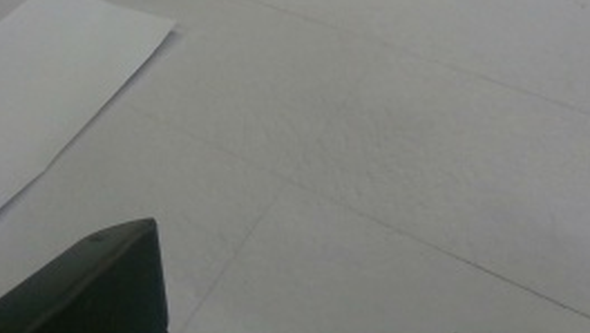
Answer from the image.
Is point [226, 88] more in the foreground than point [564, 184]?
no
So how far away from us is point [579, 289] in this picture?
roughly 16.5cm
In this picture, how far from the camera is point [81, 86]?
roughly 26.7cm
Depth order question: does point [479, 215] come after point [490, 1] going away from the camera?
no
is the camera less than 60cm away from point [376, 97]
yes
